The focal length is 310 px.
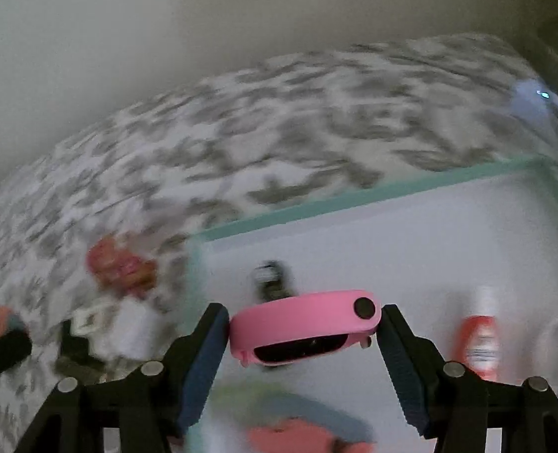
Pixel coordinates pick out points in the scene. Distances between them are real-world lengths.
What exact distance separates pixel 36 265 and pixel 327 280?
1.344ft

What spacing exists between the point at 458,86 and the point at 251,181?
0.857 ft

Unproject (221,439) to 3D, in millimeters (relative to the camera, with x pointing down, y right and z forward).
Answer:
(144, -42, 169)

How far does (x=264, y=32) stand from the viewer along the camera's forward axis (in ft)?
1.381

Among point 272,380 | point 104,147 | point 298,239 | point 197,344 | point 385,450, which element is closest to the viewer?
point 197,344

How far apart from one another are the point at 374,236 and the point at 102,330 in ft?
0.731

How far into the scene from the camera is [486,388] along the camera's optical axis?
0.190 feet

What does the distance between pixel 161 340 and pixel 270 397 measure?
0.340ft

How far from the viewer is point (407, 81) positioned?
0.308 metres

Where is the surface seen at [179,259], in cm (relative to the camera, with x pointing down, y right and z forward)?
(2.9, -9.0, 26.5)

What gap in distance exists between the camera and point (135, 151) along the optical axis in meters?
0.391

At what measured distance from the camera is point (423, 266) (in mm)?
194

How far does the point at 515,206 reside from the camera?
19.1 centimetres

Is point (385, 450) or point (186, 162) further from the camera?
point (186, 162)

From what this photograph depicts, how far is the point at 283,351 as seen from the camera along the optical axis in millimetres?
127

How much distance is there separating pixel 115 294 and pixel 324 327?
246mm

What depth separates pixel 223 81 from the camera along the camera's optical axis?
0.421 meters

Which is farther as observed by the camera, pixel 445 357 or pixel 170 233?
pixel 170 233

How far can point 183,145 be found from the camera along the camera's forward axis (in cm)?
35.7

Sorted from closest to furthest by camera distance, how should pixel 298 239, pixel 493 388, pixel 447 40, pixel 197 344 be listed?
1. pixel 493 388
2. pixel 197 344
3. pixel 298 239
4. pixel 447 40

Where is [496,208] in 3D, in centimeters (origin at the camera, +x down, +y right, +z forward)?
(-1.5, 17.0, 19.7)

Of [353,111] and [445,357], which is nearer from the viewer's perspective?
[445,357]

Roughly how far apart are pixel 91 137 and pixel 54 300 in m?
0.331
